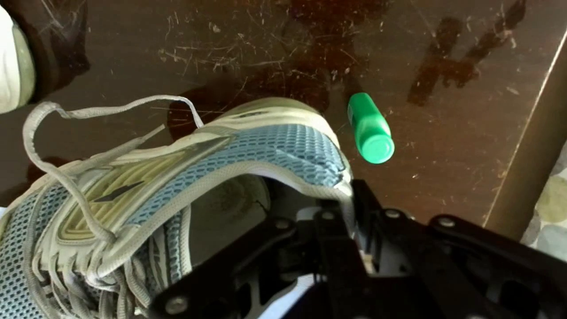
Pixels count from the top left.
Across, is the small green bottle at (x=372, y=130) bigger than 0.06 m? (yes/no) No.
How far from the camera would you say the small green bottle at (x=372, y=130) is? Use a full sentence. The z-distance from the camera to the small green bottle at (x=372, y=130) is 9.4 in.
